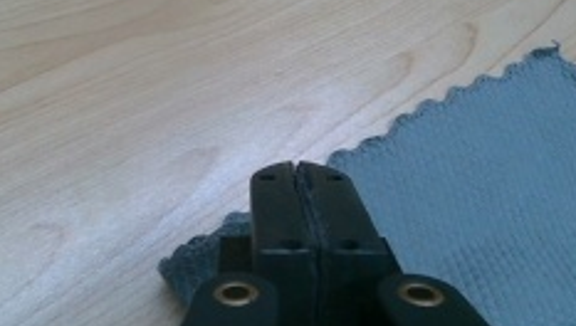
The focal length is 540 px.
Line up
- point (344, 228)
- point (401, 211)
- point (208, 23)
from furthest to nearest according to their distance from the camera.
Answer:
point (208, 23)
point (401, 211)
point (344, 228)

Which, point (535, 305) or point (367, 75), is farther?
point (367, 75)

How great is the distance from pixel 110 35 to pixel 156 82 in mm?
25

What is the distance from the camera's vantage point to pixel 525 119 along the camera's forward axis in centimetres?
19.8

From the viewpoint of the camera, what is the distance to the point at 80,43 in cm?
17.5

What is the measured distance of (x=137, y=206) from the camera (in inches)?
6.00

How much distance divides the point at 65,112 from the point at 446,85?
0.430 feet

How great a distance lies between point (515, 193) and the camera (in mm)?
182

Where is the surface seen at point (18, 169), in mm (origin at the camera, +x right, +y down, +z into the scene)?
(-79, 2, 150)

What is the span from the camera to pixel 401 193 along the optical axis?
6.78 inches

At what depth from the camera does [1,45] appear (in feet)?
0.552

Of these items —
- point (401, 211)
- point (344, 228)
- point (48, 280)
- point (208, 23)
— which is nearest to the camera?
point (344, 228)

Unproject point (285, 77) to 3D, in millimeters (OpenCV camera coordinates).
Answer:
(-1, -29, 185)

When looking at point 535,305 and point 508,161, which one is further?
point 508,161

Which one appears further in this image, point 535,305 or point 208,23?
point 208,23

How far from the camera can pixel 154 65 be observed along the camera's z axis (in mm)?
177

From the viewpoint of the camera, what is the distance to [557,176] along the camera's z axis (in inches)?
7.44

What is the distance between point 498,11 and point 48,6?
171mm

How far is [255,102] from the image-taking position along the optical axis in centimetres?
17.8

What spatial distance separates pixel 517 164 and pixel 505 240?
3.0 cm

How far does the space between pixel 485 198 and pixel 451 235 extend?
0.020 m

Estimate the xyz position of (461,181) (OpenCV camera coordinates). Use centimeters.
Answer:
(5.6, 0.6, 18.0)

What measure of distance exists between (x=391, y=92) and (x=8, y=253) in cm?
13.3
